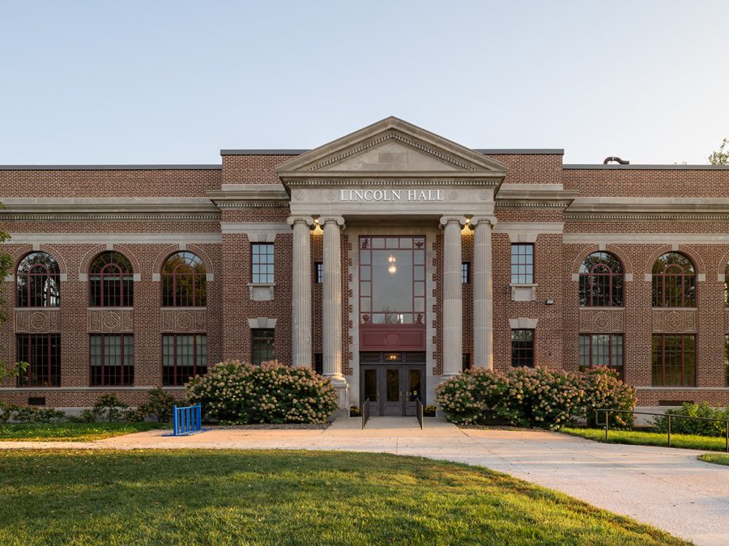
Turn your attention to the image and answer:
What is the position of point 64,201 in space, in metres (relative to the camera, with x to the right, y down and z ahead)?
(-13.58, -3.27, 29.14)

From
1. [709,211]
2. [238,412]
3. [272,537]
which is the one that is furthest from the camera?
[709,211]

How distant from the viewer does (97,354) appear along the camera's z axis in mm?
29092

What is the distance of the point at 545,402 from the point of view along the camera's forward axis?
22.6 meters

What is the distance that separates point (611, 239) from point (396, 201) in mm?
10564

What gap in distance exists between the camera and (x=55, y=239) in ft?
95.9

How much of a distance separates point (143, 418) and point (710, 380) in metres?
25.2

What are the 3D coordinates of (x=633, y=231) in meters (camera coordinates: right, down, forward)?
(12.41, -1.91, 28.48)

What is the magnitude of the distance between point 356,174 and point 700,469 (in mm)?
16479

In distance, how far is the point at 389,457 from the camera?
47.3 feet

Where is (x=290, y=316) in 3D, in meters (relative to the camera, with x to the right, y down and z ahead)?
(-3.23, 1.91, 27.67)

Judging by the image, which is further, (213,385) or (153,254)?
(153,254)

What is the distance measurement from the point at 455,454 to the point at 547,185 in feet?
50.6

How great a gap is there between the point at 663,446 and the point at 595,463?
490 cm

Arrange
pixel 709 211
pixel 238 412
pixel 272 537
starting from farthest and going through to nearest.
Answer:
pixel 709 211
pixel 238 412
pixel 272 537

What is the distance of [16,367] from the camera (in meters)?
11.3

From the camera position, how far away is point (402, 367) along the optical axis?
2703 centimetres

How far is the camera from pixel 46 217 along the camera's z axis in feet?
96.0

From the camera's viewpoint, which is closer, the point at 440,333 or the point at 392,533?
the point at 392,533

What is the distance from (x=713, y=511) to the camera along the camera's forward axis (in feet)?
31.4

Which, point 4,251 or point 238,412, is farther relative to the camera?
point 4,251

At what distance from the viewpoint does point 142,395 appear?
93.4 ft

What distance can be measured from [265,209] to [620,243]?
639 inches
